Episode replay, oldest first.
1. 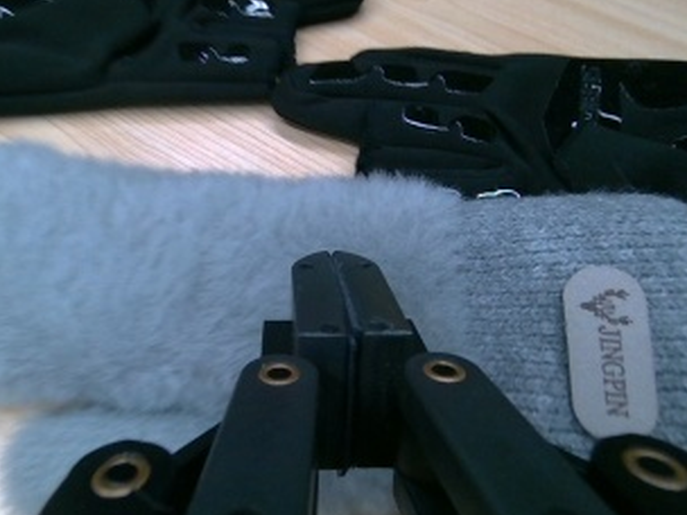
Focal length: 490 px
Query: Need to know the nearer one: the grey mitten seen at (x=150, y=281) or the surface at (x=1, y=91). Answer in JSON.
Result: {"result": "grey mitten seen at (x=150, y=281)"}
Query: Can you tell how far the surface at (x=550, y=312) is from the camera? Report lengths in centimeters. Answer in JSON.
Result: {"result_cm": 11.7}
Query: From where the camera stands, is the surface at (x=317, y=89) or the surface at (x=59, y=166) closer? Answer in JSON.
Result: {"result": "surface at (x=59, y=166)"}
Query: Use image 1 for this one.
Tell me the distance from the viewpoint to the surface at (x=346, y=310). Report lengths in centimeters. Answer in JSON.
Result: {"result_cm": 8.3}
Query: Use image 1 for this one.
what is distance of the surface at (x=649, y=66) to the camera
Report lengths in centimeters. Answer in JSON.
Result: {"result_cm": 19.8}
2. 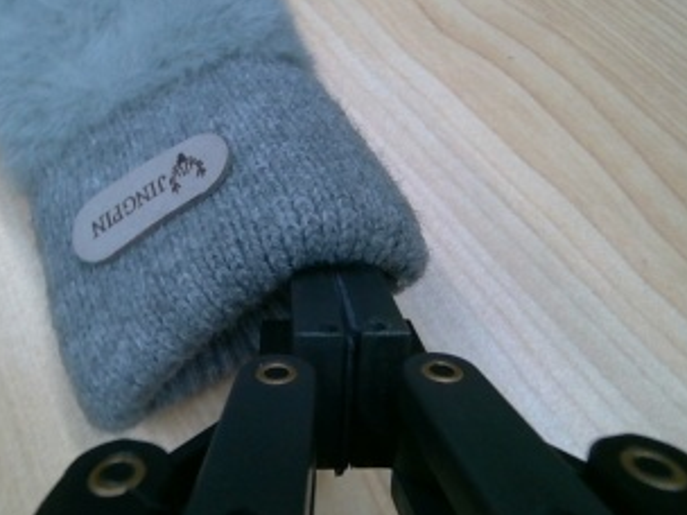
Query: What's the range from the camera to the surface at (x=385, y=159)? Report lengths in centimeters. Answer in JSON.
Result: {"result_cm": 14.8}
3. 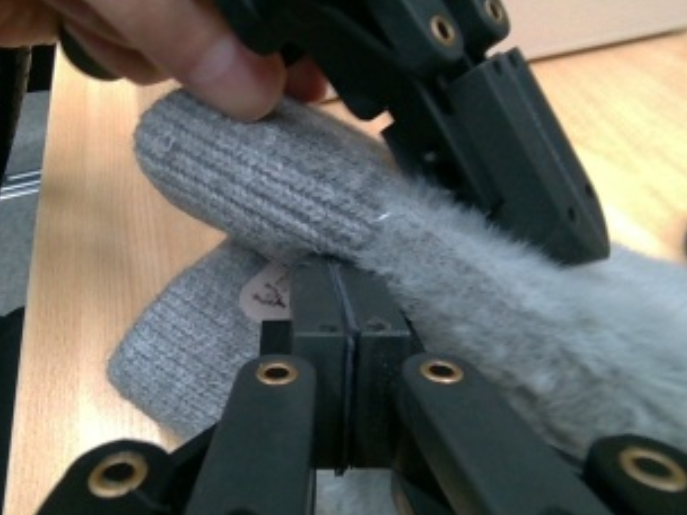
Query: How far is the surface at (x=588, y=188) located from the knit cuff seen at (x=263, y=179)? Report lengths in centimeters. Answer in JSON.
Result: {"result_cm": 6.4}
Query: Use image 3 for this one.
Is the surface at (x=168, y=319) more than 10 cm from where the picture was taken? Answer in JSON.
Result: {"result": true}
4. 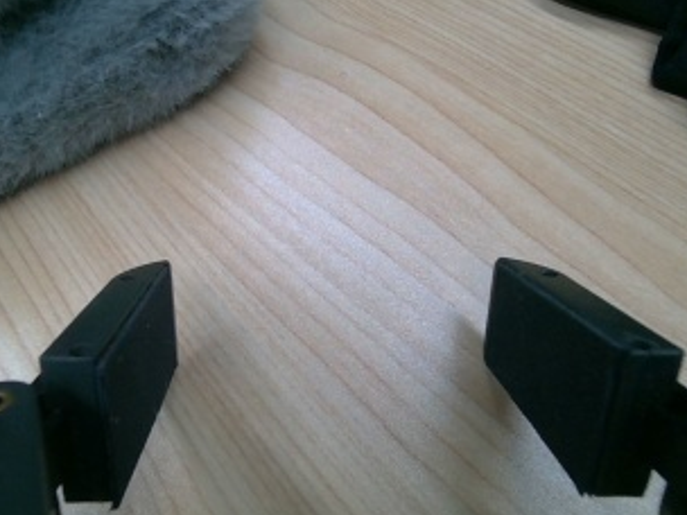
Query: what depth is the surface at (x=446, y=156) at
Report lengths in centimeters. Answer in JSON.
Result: {"result_cm": 13.6}
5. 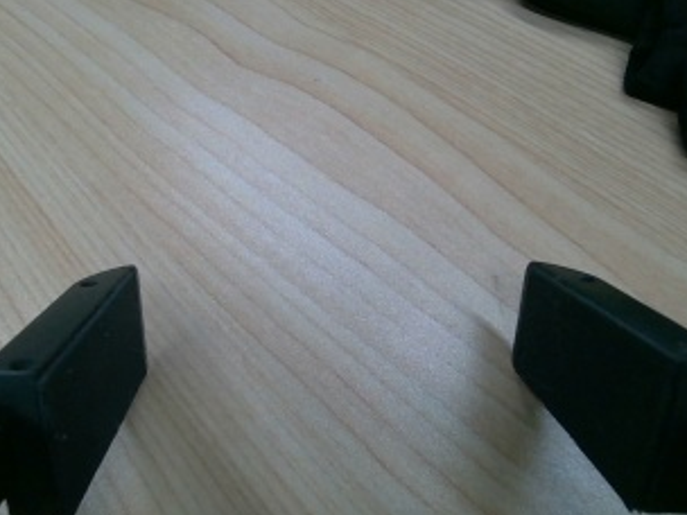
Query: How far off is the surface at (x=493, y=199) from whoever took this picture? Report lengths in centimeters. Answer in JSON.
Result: {"result_cm": 12.8}
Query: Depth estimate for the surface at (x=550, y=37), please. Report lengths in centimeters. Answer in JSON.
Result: {"result_cm": 16.2}
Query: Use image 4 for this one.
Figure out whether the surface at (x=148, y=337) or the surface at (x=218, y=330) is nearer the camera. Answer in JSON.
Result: {"result": "surface at (x=148, y=337)"}
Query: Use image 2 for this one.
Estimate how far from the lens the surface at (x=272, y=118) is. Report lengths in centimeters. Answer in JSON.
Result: {"result_cm": 10.1}
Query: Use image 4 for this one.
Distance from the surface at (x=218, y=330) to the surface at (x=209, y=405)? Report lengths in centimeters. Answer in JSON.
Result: {"result_cm": 1.6}
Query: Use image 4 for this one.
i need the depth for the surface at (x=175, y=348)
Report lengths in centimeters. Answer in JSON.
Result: {"result_cm": 10.1}
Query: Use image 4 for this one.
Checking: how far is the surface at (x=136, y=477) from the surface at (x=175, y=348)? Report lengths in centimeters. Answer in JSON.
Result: {"result_cm": 2.6}
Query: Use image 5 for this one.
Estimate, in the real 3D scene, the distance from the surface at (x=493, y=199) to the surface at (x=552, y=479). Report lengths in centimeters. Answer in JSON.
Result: {"result_cm": 6.4}
